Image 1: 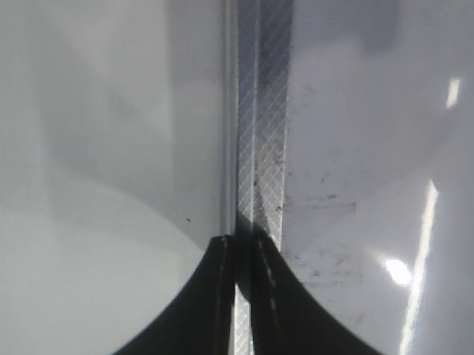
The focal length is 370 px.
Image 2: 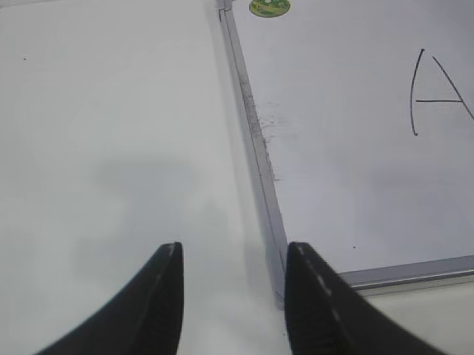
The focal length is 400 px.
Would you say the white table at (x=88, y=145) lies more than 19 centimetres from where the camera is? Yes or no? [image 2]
Yes
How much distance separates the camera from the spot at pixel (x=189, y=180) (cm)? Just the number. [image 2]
38.6
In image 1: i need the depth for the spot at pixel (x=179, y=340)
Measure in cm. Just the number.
6.7
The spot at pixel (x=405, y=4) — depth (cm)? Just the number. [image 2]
53.2
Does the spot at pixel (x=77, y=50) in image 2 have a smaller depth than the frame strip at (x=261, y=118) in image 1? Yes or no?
No
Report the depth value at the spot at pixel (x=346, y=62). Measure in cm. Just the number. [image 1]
11.0
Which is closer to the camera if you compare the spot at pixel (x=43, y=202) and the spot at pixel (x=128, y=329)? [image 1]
spot at pixel (x=43, y=202)
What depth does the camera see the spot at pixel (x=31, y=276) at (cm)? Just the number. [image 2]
33.4
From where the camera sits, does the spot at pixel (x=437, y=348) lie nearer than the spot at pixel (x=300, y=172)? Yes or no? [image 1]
No
